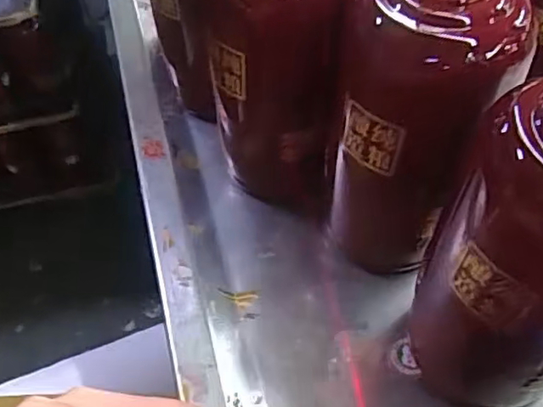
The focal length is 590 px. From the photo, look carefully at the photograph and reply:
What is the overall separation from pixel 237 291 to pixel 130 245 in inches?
37.49

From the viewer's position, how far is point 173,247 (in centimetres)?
36.4

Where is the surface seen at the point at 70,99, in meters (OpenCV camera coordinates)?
(-0.366, -0.189, 1.044)

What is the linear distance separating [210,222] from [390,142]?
5.90 inches

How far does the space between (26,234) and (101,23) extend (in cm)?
66.6

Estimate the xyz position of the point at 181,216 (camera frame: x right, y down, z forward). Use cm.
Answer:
(-5.9, 0.8, 38.2)

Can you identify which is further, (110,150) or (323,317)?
(110,150)

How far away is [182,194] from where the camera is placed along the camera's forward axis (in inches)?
15.69

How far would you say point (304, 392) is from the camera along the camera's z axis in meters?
0.318

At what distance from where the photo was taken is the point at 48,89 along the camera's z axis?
104.7 centimetres

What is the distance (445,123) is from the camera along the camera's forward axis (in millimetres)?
282

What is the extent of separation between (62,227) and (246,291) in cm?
97.4

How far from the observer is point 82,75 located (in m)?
1.063

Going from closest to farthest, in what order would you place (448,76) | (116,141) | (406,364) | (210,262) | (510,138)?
(510,138) → (448,76) → (406,364) → (210,262) → (116,141)

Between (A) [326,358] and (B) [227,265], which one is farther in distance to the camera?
(B) [227,265]

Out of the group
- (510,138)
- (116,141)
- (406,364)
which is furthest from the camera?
(116,141)

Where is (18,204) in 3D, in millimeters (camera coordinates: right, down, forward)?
(-529, 2, 1194)

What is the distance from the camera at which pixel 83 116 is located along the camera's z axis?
1.117 metres

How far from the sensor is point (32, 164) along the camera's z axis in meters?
1.153

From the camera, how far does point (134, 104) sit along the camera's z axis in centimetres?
45.1

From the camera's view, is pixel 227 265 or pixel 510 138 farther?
pixel 227 265

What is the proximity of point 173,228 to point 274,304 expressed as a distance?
8.2 cm
